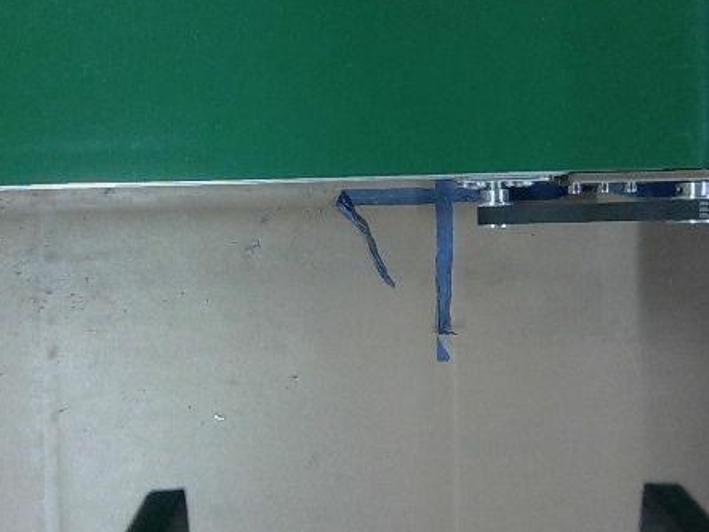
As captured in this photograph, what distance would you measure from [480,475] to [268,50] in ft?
0.930

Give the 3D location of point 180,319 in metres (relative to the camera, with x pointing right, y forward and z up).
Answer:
(-0.109, 0.467, -0.033)

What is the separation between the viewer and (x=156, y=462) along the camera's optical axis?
47.3 cm

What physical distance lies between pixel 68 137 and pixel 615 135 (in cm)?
28.6

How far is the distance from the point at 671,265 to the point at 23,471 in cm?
42.4

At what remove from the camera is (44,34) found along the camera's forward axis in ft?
1.274

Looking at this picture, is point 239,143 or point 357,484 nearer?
point 239,143

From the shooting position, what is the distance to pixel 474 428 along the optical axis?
1.527 feet

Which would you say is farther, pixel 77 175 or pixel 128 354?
pixel 128 354

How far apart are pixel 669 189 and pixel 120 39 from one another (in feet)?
0.978

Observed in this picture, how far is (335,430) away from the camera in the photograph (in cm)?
46.8

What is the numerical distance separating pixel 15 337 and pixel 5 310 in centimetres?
1.8

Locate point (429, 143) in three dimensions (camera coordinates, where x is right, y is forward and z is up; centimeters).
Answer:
(3.9, 38.5, 6.4)

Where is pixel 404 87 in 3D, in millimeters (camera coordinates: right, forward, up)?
(26, 385, 93)

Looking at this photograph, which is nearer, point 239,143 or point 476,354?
point 239,143

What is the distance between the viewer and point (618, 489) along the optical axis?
1.525ft

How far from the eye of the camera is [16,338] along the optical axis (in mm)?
471

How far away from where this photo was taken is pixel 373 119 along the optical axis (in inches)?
15.19

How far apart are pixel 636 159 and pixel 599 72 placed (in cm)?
4.9

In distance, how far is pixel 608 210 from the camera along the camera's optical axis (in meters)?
0.392

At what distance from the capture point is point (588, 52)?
381mm
